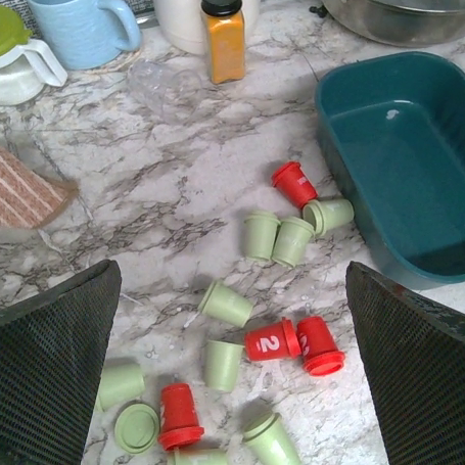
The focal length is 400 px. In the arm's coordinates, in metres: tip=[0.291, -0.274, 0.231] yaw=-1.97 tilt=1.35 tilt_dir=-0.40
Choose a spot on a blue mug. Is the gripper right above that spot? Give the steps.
Blue mug: pixel (87, 25)
Where the gripper would land: (228, 352)
Gap right in the picture: about -0.164 m
Gap up in the picture: about 0.353 m
Picture right, in the arm's axes = (cos(yaw), sin(yaw)) = (cos(-1.97), sin(-1.97)) = (-0.389, -0.921)
Picture up, in the arm's axes = (-sin(yaw), cos(yaw)) = (0.921, -0.389)
Move = gap right * picture right + gap up * picture up = -0.164 * (-0.389, -0.921) + 0.353 * (0.921, -0.389) = (0.389, 0.014) m
Goal = tip + move = (0.291, -0.274) + (0.389, 0.014) = (0.680, -0.260) m
Distance to move = sqrt(0.389^2 + 0.014^2) = 0.389 m
Lined up (within 0.02 m)? 0.389 >= 0.02, so no
